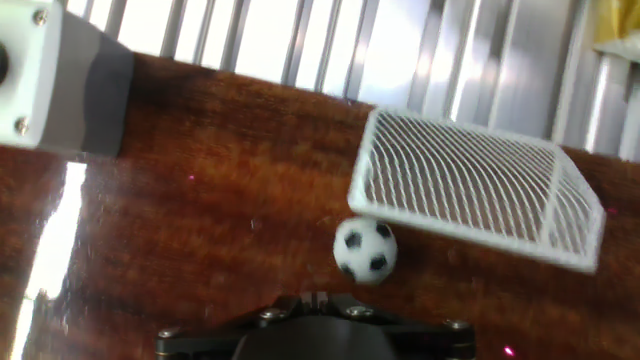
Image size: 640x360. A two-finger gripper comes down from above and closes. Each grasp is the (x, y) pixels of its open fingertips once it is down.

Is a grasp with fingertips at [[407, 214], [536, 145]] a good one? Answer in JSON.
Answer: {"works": false, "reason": "finger_hits_object"}

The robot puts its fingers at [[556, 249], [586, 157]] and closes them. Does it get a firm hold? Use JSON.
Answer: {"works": false, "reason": "finger_hits_object"}

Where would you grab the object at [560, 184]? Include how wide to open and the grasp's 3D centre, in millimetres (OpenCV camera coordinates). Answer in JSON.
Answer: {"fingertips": [[453, 256], [487, 104]], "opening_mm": 81, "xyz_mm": [77, 2, 235]}

